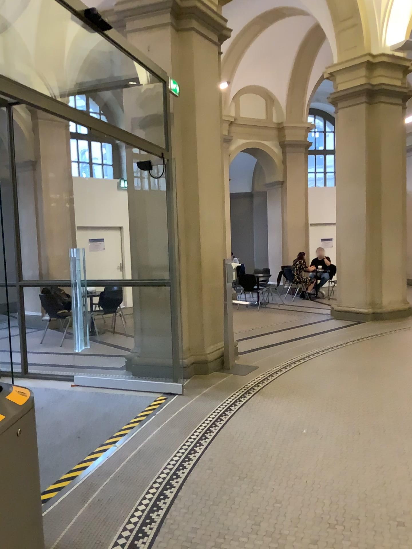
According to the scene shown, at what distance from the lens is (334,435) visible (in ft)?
11.7

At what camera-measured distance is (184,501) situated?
2.73 meters

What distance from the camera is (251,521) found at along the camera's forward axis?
2.54m

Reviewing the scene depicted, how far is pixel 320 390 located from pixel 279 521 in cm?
219

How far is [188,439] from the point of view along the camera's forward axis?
3.56m

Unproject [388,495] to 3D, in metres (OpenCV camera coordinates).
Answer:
(1.08, 1.33, 2.72)

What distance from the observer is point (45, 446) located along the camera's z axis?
352 cm

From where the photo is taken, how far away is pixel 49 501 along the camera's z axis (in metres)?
2.76

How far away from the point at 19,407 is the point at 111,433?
2.26m

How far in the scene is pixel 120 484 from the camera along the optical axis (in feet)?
9.66

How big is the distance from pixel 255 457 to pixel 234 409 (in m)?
0.92

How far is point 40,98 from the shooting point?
281 cm

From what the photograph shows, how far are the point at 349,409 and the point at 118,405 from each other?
2142 mm

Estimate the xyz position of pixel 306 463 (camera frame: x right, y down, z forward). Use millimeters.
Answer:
(687, 1309, 3135)

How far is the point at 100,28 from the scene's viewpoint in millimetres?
3484

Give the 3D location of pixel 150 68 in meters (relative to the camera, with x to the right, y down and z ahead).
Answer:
(-0.56, -2.00, 4.47)
